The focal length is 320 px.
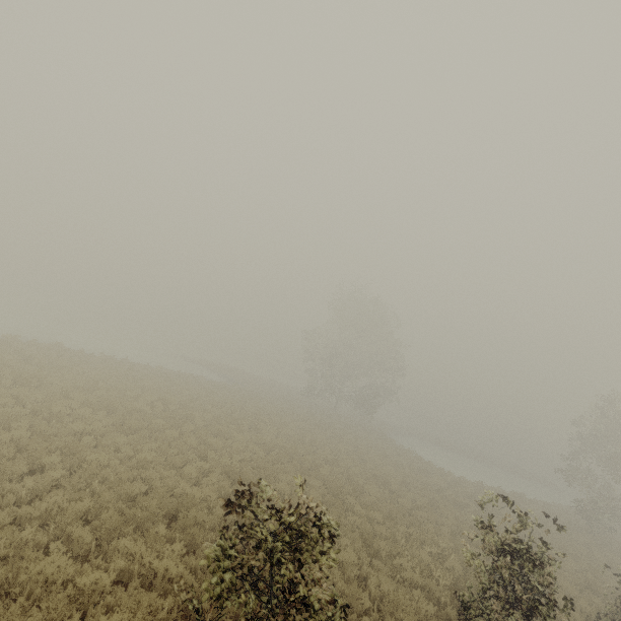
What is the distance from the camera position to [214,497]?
10.6m

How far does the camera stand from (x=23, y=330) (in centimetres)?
2882

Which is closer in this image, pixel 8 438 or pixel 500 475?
pixel 8 438

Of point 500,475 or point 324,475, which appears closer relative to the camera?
point 324,475

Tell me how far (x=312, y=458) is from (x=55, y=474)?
14.0 meters

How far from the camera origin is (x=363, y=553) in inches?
433

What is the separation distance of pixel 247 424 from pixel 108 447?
11108 millimetres

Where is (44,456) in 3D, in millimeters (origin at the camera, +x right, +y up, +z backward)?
(-7790, -4285, -9529)

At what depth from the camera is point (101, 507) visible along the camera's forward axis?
335 inches

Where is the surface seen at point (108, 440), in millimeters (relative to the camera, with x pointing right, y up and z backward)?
(-7570, -4910, -12177)

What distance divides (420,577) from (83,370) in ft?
69.9

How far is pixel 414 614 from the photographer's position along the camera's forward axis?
903 centimetres

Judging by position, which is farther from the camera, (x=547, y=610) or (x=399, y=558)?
(x=399, y=558)

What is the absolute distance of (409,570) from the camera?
1063cm

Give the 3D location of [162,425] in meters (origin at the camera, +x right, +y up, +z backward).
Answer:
(-7.00, -5.51, -15.44)

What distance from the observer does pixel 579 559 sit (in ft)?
60.8

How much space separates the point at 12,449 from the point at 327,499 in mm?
11498

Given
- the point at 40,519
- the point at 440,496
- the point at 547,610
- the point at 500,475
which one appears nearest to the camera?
the point at 547,610

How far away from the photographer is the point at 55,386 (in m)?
16.1

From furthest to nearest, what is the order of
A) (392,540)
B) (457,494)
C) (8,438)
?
(457,494) > (392,540) > (8,438)

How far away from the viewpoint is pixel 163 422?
52.1 feet
